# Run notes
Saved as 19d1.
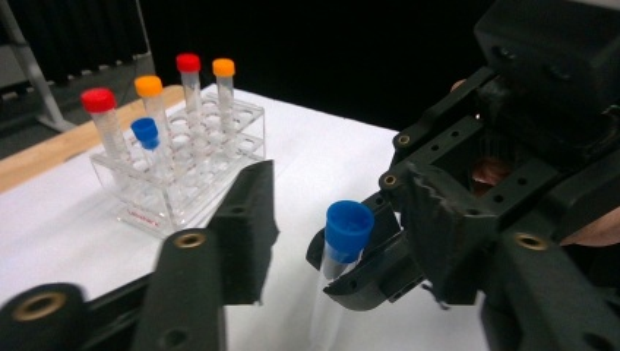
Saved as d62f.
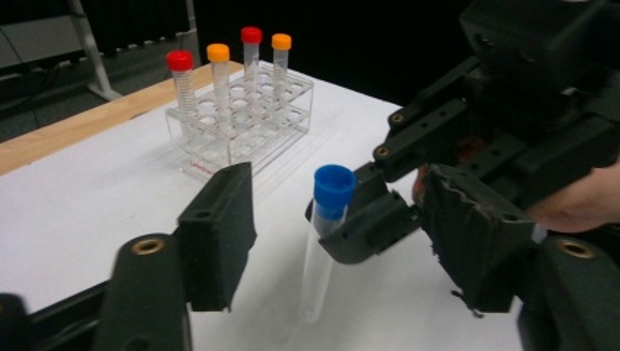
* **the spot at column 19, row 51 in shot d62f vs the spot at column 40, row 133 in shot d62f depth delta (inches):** 36
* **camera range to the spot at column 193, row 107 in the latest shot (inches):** 12
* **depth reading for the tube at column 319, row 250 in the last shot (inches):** 6
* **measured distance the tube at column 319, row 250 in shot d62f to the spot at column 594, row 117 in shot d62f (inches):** 5
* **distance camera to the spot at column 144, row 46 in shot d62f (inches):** 86
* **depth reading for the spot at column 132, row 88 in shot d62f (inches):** 68
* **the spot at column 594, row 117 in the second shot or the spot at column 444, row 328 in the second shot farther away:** spot at column 444, row 328 in the second shot
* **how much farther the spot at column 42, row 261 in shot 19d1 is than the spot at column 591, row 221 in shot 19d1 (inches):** 6
